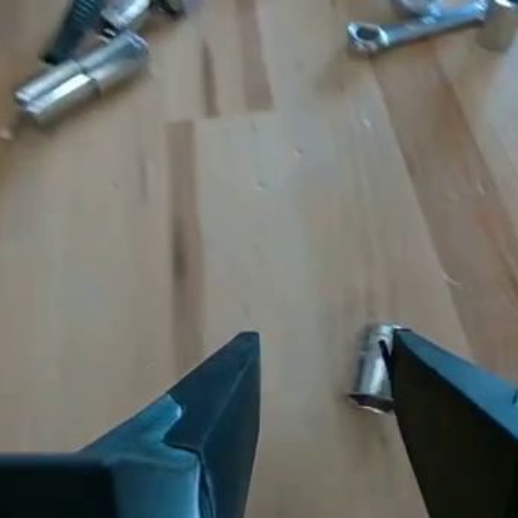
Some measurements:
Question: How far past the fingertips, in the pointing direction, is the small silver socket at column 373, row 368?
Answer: Roughly 24 mm

